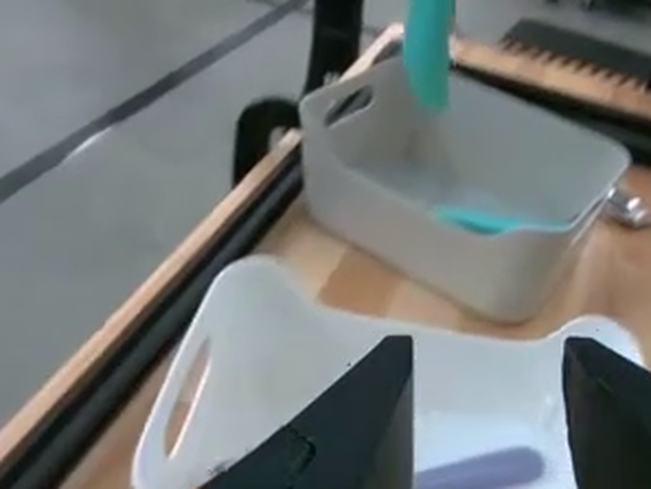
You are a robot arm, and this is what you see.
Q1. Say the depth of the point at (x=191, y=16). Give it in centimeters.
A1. About 284.6 cm

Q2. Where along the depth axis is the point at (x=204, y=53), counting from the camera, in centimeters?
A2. About 260.1 cm

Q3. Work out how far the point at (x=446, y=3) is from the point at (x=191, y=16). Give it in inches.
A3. About 108.8 in

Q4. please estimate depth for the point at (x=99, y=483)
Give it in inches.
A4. About 12.9 in

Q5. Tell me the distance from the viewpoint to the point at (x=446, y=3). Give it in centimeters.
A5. About 25.7 cm

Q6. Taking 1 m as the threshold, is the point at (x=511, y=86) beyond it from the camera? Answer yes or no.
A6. No

